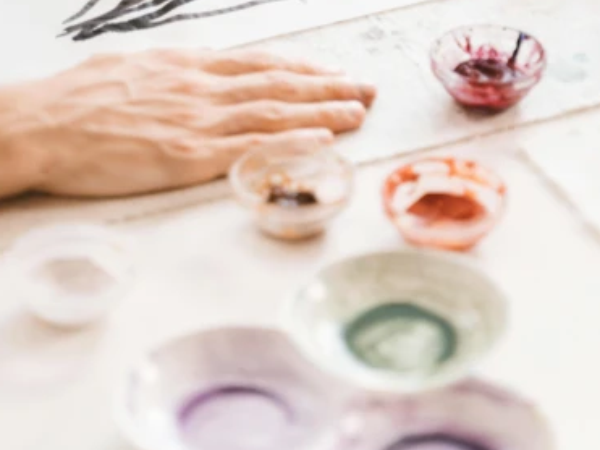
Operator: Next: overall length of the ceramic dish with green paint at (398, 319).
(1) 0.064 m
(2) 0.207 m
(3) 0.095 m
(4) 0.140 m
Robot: (3) 0.095 m
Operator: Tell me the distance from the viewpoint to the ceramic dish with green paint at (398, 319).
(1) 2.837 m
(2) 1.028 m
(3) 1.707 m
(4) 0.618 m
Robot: (2) 1.028 m
